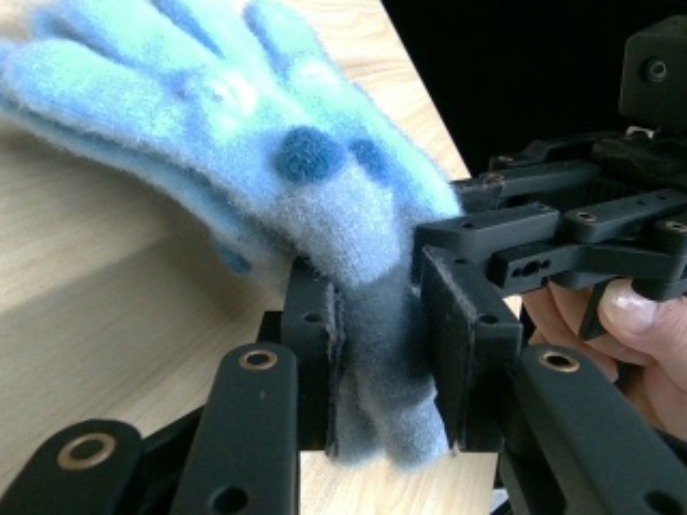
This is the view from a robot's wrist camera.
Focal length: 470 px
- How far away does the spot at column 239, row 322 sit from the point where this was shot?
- 141 millimetres
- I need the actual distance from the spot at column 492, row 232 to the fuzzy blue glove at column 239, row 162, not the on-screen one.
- 57 millimetres
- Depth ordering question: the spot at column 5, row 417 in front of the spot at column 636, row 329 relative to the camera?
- yes
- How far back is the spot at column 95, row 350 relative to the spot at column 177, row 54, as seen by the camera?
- 21 millimetres
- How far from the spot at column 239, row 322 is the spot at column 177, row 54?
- 81 millimetres
